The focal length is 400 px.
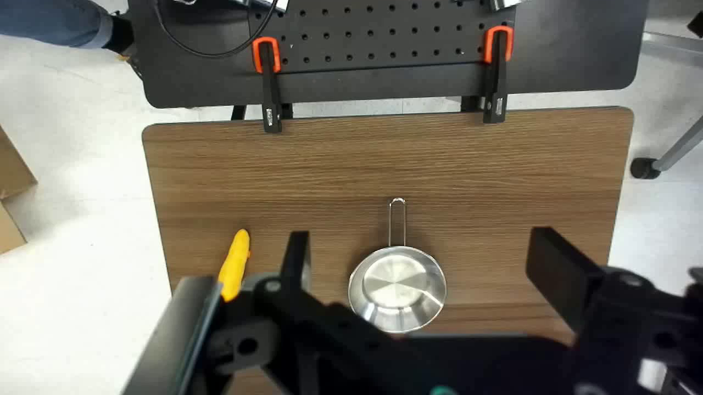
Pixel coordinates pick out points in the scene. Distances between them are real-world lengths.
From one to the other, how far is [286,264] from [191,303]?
0.034 metres

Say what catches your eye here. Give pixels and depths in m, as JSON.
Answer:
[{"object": "dark platform", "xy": [576, 55], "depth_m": 0.474}, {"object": "bench", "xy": [340, 164], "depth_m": 0.528}, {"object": "perforated plate", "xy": [382, 44], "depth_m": 0.467}, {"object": "carrot plushie", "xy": [234, 265], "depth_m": 0.516}, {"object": "pan", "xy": [397, 288], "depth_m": 0.568}, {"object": "blue trouser leg", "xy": [52, 22], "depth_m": 0.769}]

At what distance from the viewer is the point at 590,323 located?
0.094 m

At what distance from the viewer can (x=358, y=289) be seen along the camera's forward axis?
56.4cm

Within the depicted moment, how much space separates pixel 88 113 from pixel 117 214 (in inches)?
12.58

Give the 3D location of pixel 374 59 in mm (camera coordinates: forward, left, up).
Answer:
(473, -26, 164)

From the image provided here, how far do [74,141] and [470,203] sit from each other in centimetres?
121.8

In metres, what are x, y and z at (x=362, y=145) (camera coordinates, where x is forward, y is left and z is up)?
(0.519, -0.013, 0.069)

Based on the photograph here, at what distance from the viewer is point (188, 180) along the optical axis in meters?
0.536

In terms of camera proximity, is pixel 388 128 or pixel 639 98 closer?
pixel 388 128

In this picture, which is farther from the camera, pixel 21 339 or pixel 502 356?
pixel 21 339

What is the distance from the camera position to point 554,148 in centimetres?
51.7

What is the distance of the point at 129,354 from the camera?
1.487 metres

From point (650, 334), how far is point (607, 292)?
0.023 meters

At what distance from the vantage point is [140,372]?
85mm

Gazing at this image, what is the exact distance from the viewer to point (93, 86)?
45.84 inches

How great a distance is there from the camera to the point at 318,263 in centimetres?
57.6

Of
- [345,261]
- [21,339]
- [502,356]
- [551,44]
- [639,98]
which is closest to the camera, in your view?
[502,356]
